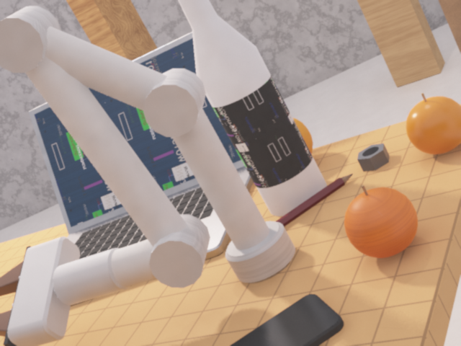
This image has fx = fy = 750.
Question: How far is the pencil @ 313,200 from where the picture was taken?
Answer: 0.859 m

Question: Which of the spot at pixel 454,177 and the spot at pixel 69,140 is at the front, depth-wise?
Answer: The spot at pixel 454,177

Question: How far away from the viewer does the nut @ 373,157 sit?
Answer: 0.863 m

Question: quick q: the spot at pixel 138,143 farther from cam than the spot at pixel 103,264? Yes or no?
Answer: Yes

